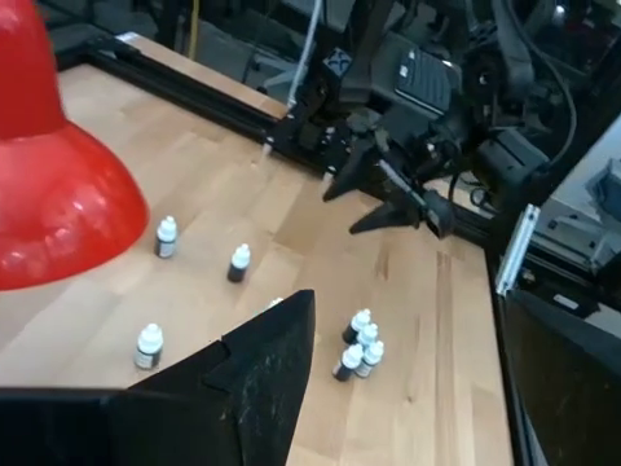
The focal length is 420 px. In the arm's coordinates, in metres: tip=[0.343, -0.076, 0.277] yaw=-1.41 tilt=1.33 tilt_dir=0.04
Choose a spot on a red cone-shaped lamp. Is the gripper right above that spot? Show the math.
Red cone-shaped lamp: at (20, 155)
Going straight down, the gripper lands: below the picture
Error right in the picture ≈ -0.153 m
Error up in the picture ≈ 0.105 m
Picture right, in the arm's axes = (cos(yaw), sin(yaw)) = (cos(-1.41), sin(-1.41)) = (0.160, -0.987)
Picture up, in the arm's axes = (-sin(yaw), cos(yaw)) = (0.987, 0.160)
Move = error right × picture right + error up × picture up = -0.153 × (0.160, -0.987) + 0.105 × (0.987, 0.160) = (0.079, 0.168) m
New position = tip + move = (0.343, -0.076) + (0.079, 0.168) = (0.422, 0.092) m
Distance to move = √(0.079² + 0.168²) = 0.186 m
Lined up (within 0.02 m)? 0.186 ≥ 0.02, so no
